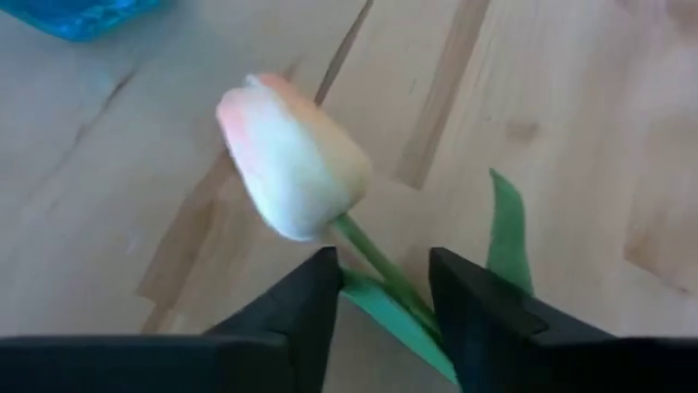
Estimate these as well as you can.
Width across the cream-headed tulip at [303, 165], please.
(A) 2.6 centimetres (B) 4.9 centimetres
A
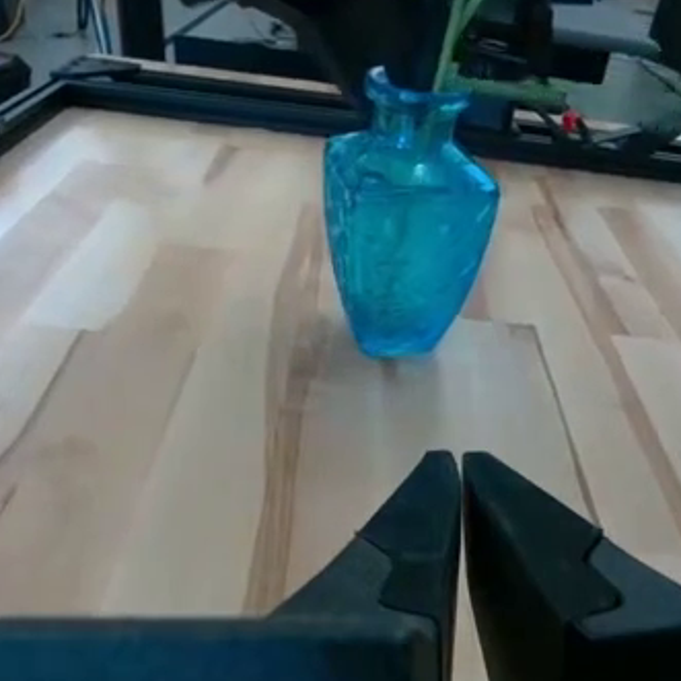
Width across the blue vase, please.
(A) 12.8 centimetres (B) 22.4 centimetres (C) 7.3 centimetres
C
